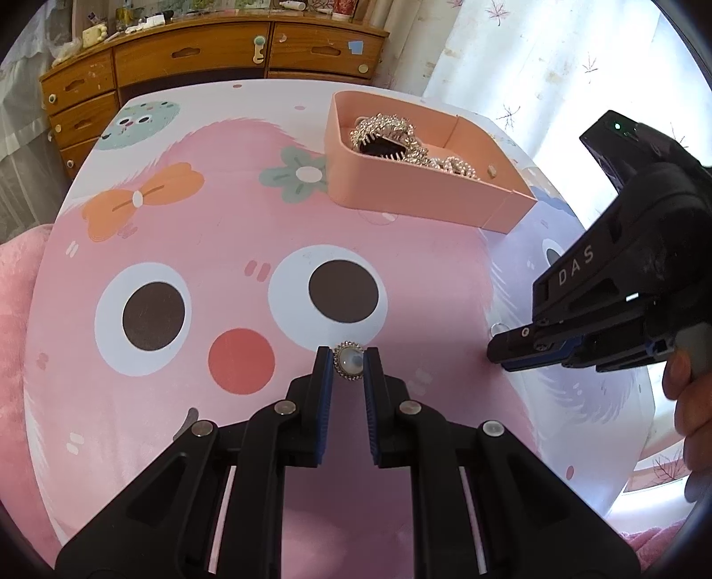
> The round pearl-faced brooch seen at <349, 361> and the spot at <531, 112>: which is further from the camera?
The spot at <531, 112>
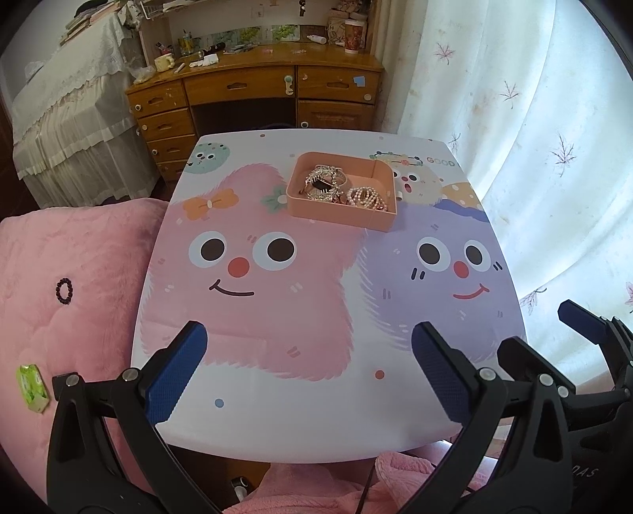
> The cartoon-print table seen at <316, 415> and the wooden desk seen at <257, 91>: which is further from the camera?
The wooden desk
